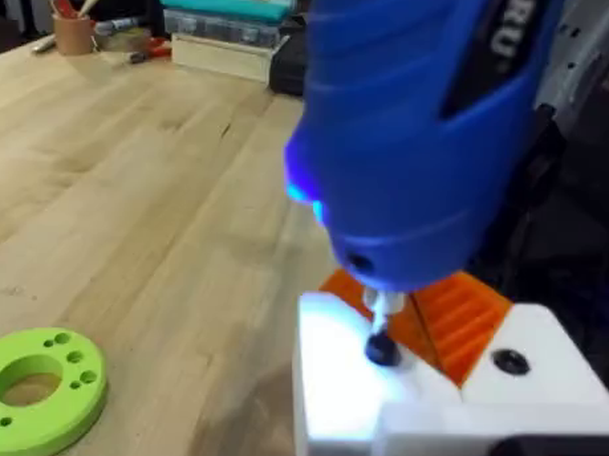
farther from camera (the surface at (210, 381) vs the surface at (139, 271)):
The surface at (139, 271)
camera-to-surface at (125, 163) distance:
51.5 centimeters
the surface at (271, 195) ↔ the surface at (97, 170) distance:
18.5 centimeters
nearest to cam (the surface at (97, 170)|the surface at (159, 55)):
The surface at (97, 170)
